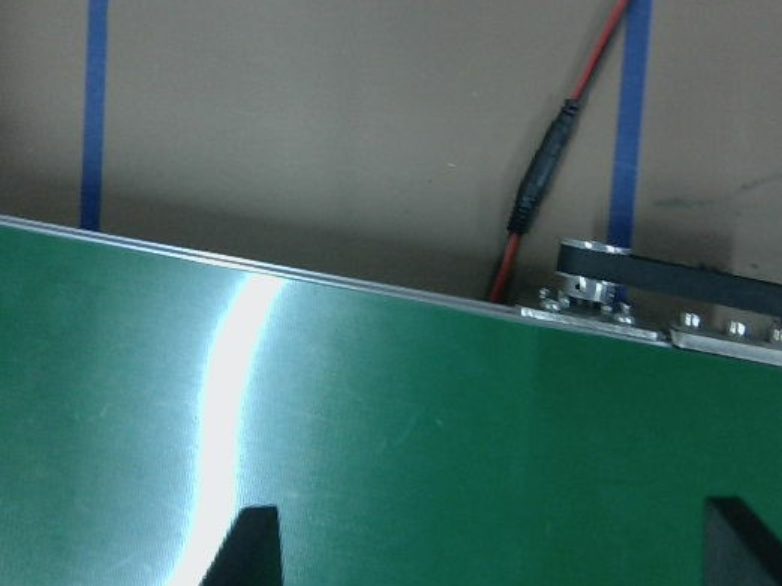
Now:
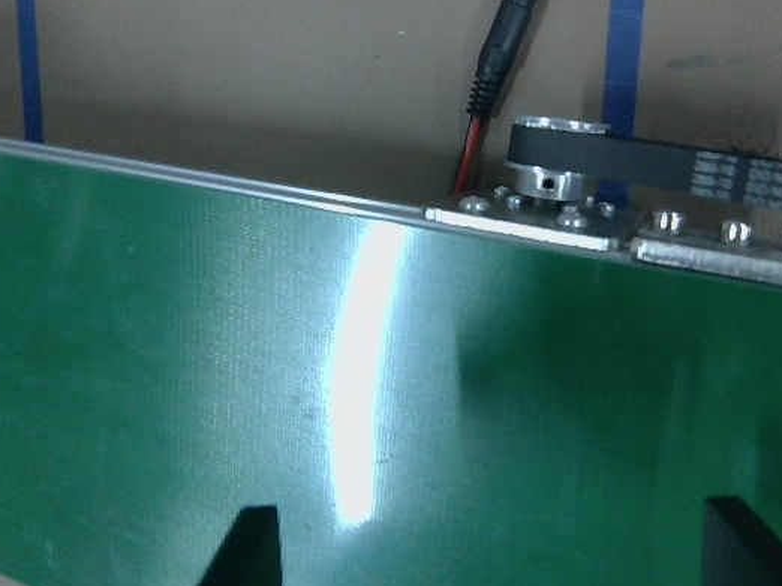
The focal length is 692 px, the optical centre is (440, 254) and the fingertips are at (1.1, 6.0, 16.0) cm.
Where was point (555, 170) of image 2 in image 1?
[594, 279]
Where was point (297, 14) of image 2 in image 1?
[361, 143]
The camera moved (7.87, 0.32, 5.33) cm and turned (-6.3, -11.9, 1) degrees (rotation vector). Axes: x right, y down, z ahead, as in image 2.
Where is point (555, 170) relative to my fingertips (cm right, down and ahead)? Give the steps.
In image 1: (594, 279)
Lens distortion: small
Without the rotation = (594, 279) rotated by (6.3, 11.9, -1) degrees = (755, 197)
Disparity in x = 755 - 555 = 200 px
Pixels from centre = 755 - 440 = 315 px
Depth = (focal length * move right - pixels from centre * move ahead) / disparity = (692 * 7.87 - 315 * 5.33) / 200 = (5446.04 - 1678.95) / 200 = 3767.09 / 200 = 18.8 cm
Right of the camera = (x - centre x) * depth / focal length = (555 - 440) * 18.8 / 692 = 3.1 cm
Down from the camera = (y - centre y) * depth / focal length = (170 - 254) * 18.8 / 692 = -2.3 cm
From the fingertips = (right, down, depth) - fingertips = (3.1, -2.3, 18.8) - (1.1, 6.0, 16.0) = (2.0, -8.3, 2.8) cm
Between the fingers? no
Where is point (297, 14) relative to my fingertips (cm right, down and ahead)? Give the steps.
In image 1: (361, 143)
Lens distortion: small
Without the rotation = (361, 143) rotated by (6.3, 11.9, -1) degrees = (503, 64)
Disparity in x = 503 - 297 = 206 px
Pixels from centre = 503 - 440 = 63 px
Depth = (focal length * move right - pixels from centre * move ahead) / disparity = (692 * 7.87 - 63 * 5.33) / 206 = (5446.04 - 335.79) / 206 = 5110.25 / 206 = 24.8 cm
Right of the camera = (x - centre x) * depth / focal length = (297 - 440) * 24.8 / 692 = -5.1 cm
Down from the camera = (y - centre y) * depth / focal length = (14 - 254) * 24.8 / 692 = -8.6 cm
From the fingertips = (right, down, depth) - fingertips = (-5.1, -8.6, 24.8) - (1.1, 6.0, 16.0) = (-6.2, -14.6, 8.8) cm
Between the fingers? no
